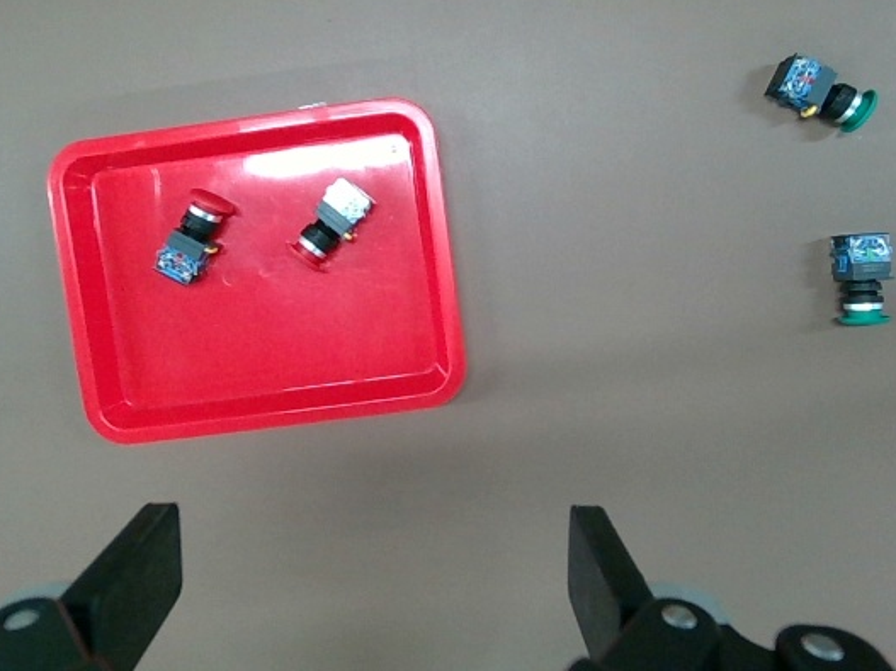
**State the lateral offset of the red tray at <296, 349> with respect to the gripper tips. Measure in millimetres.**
Left: 98 millimetres

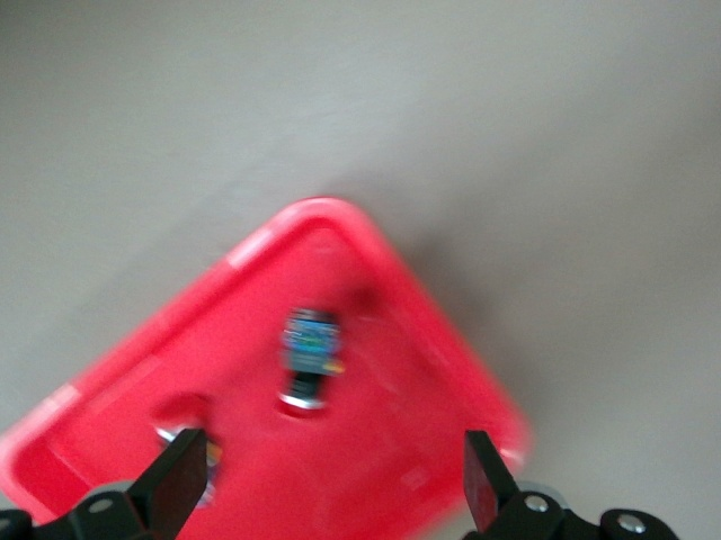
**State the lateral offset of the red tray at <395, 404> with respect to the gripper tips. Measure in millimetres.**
Right: 36 millimetres

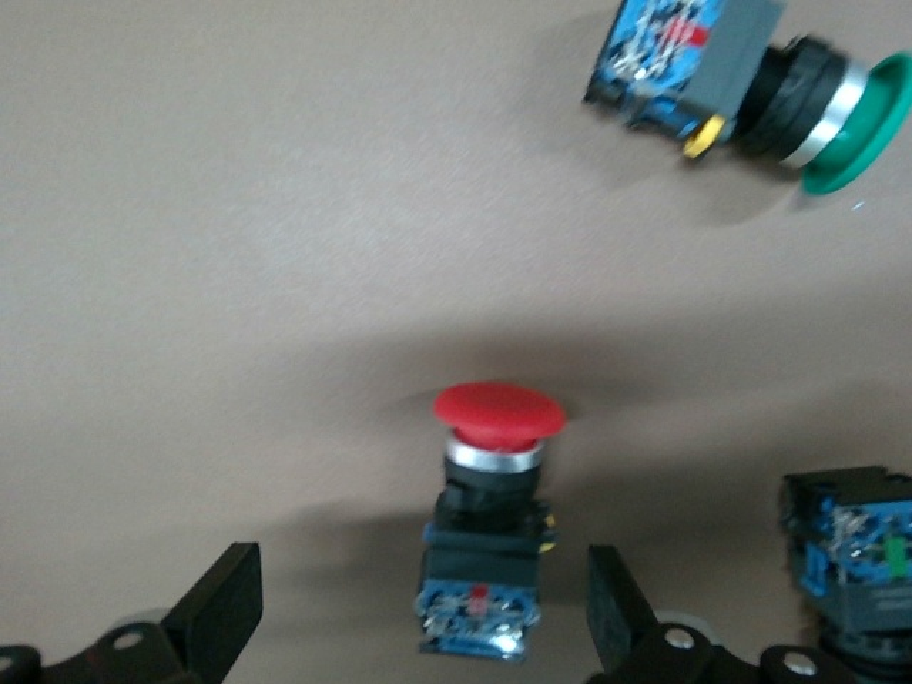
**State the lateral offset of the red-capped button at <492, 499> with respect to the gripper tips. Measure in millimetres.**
Right: 20 millimetres

